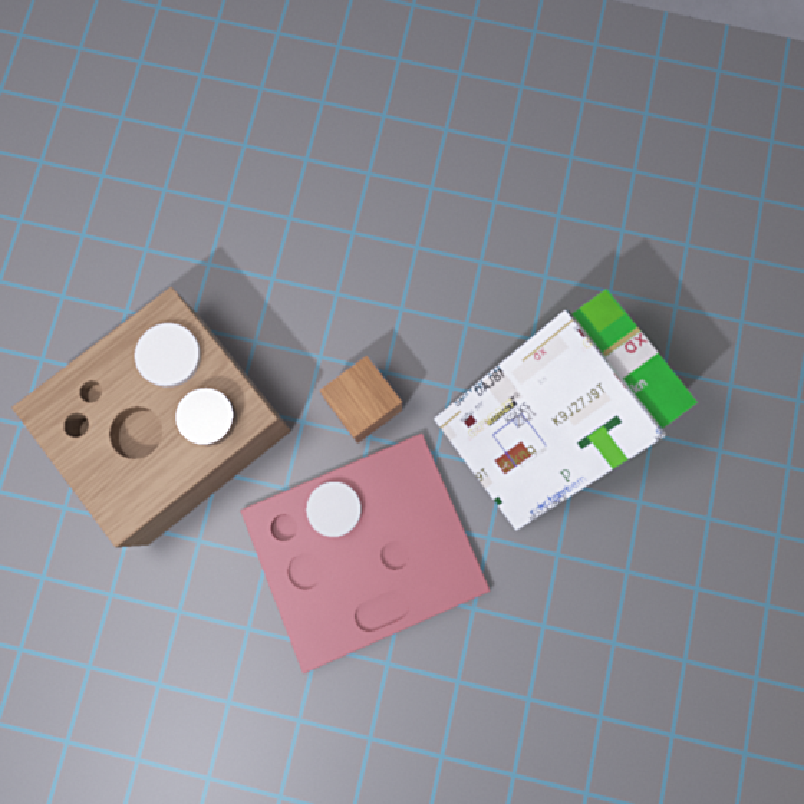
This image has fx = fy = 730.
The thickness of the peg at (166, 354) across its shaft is 2 in.
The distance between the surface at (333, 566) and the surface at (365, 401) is 5 in.
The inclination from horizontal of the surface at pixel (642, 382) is 0°.
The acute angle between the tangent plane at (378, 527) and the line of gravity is 90°.
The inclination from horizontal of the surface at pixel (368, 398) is 0°.
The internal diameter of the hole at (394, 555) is 1 in.
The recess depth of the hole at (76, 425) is 1 in.
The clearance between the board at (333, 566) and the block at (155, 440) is 1 in.
